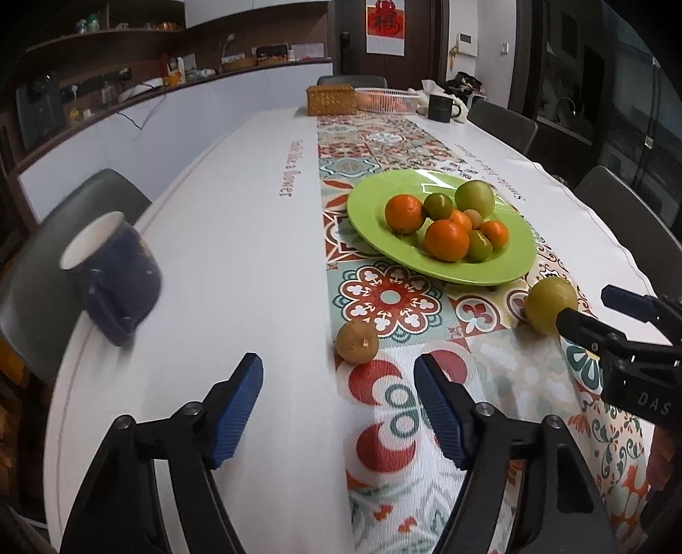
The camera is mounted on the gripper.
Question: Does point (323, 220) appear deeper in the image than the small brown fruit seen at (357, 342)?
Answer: Yes

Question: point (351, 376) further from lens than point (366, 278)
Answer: No

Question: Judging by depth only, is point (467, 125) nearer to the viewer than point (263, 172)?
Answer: No

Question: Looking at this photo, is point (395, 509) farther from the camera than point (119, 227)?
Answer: No

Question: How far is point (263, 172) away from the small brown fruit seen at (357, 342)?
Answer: Roughly 353 mm.

